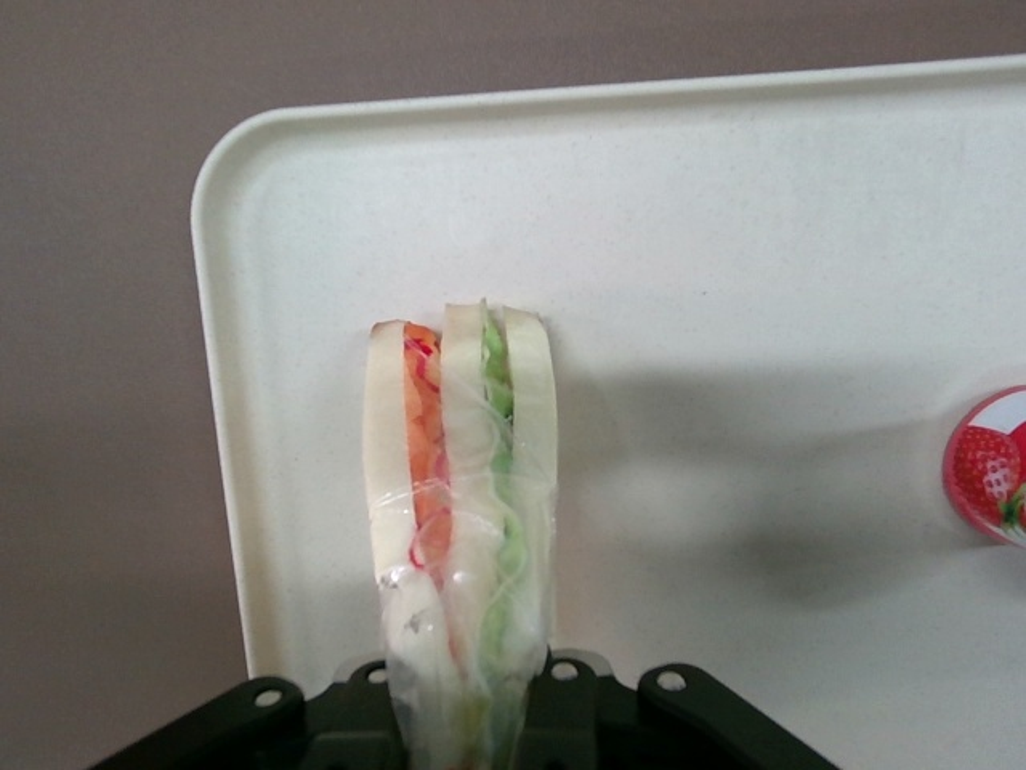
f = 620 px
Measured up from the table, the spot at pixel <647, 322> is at 0cm.
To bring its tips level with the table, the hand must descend 5cm.
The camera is 20cm above the table.
